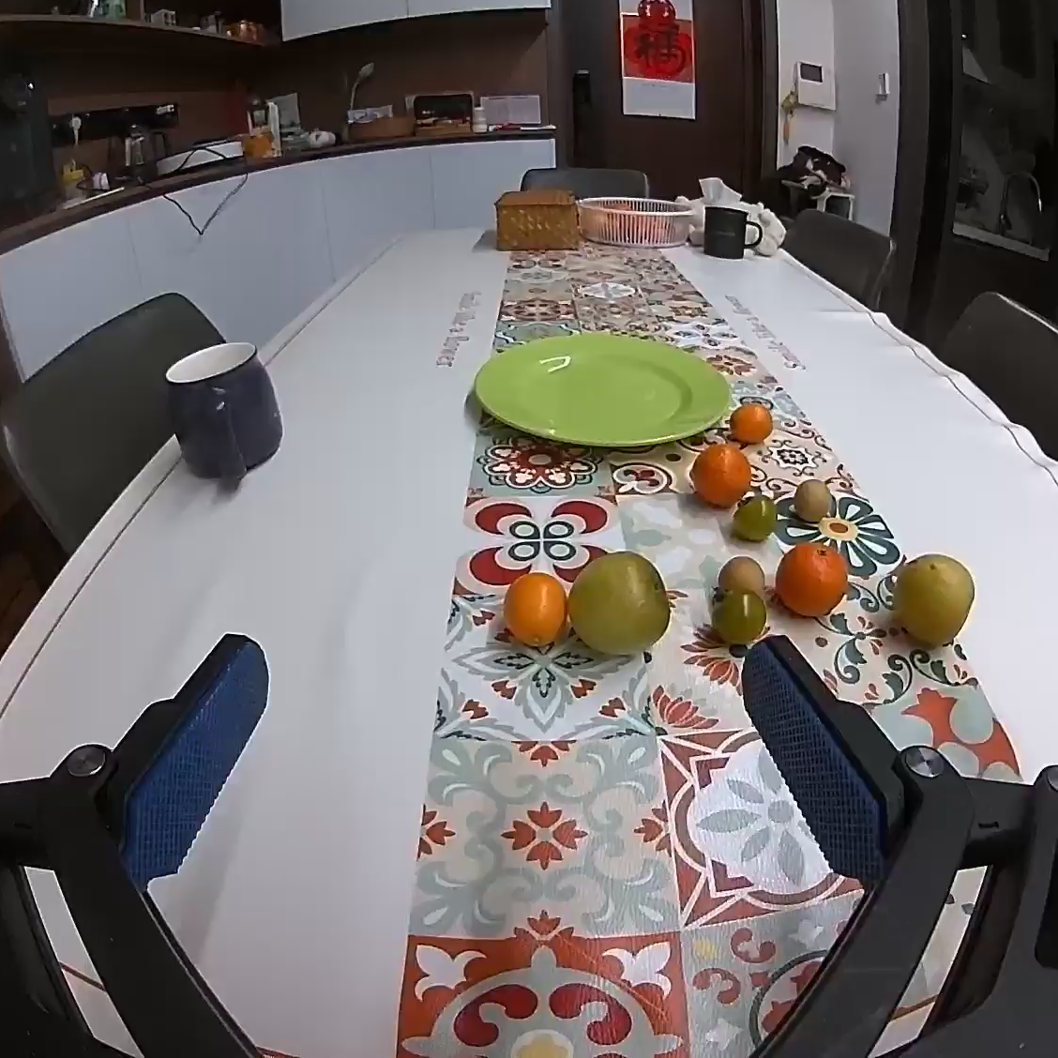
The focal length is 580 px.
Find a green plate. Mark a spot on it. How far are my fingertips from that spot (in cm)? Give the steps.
Where the fingertips would meet: pixel (503, 626), depth ≈ 13.1 cm
Green plate: pixel (602, 391), depth ≈ 50.3 cm
Ahead = object depth - fingertip depth = 50.3 - 13.1 = 37.2 cm
Right of the fingertips ≈ 8.7 cm
Down from the fingertips ≈ -11.0 cm
Straight-line distance = √(ahead² + right² + down²) = √(37.2² + 8.7² + (-11.0)²) = 39.8 cm
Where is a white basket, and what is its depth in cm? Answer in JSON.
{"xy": [612, 221], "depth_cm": 106.6}
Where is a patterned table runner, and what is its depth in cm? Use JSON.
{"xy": [628, 886], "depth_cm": 17.3}
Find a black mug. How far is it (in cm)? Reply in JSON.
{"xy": [727, 226], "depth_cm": 97.7}
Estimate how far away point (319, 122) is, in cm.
203.1
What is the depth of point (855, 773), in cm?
6.2
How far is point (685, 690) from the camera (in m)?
0.249
